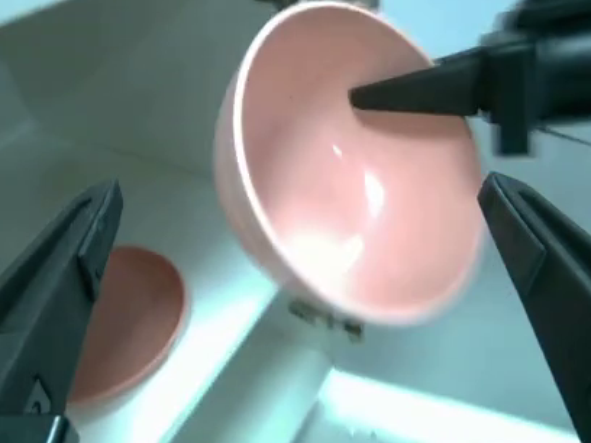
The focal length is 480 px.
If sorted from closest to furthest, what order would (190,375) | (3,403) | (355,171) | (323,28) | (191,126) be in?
1. (3,403)
2. (323,28)
3. (355,171)
4. (190,375)
5. (191,126)

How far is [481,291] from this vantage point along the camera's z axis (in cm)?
52.2

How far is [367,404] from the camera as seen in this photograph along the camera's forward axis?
776mm

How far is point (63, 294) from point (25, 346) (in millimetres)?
17

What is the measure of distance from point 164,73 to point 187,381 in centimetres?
32.3

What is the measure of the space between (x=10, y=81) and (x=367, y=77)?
1.863 feet

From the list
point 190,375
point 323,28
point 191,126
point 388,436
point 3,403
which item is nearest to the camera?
point 3,403

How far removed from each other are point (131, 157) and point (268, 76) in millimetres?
416

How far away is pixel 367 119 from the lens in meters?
0.301

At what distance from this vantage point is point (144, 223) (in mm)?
520

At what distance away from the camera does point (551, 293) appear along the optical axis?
0.340 feet

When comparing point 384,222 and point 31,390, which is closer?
point 31,390

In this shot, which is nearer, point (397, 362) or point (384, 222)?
point (384, 222)

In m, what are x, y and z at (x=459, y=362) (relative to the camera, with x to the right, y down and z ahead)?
(0.206, 0.178, 0.610)

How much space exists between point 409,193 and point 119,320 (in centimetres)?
26.8

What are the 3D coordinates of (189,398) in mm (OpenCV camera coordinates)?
(-83, 138, 366)

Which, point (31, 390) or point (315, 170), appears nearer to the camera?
point (31, 390)

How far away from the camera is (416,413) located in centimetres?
76.7

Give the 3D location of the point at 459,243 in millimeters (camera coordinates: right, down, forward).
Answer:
(92, 13, 273)

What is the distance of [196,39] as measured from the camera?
465 millimetres

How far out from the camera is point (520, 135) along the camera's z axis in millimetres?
247

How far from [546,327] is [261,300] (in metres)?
0.350

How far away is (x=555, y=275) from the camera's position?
0.335 feet
